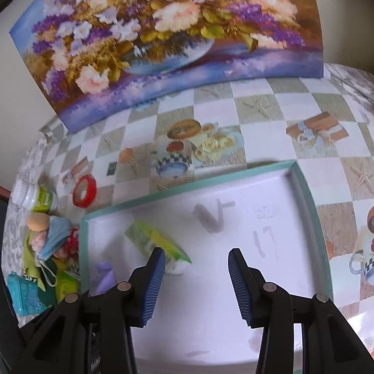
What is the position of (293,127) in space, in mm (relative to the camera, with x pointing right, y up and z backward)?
(143, 84, -209)

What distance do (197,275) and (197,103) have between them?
0.838 ft

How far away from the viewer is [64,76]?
273mm

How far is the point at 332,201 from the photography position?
6.37 inches

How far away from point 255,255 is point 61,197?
37.8 cm

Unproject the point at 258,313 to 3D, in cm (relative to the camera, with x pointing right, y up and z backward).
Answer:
(2.8, -5.0, -5.5)

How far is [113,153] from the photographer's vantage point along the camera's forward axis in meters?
0.304

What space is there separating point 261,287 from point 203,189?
144mm

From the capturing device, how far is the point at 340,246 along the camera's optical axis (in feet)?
0.460

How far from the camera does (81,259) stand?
210 millimetres

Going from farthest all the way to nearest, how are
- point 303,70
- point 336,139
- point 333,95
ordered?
point 303,70
point 333,95
point 336,139

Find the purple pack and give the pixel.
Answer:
(103, 275)

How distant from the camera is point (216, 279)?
6.80 inches

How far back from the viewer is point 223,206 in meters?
0.202

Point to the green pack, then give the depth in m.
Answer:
[156,238], 0.166 m

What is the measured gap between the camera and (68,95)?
31.2cm

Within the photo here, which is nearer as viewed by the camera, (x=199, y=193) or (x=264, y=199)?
(x=264, y=199)

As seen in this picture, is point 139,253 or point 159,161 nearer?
point 139,253

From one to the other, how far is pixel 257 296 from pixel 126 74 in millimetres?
372
